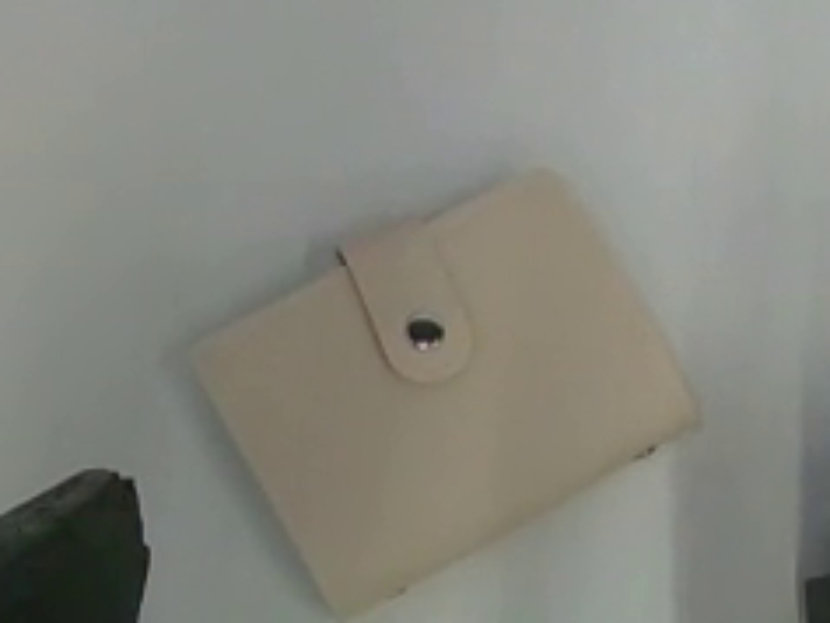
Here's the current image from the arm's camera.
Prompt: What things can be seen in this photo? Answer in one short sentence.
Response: A closed wallet-like case with a snap strap lies on a pale surface, with a dark gripper finger at the lower left and a bit of something dark at the right edge.

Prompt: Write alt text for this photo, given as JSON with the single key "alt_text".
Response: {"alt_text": "A beige wallet-like case with a snap-fastened strap lying at an angle on a pale surface."}

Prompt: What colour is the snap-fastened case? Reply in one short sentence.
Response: The case is beige.

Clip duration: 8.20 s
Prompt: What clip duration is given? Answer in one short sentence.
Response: The clip duration given is 8.20 s.

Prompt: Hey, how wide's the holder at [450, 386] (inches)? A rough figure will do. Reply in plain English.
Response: About 4 inches across.

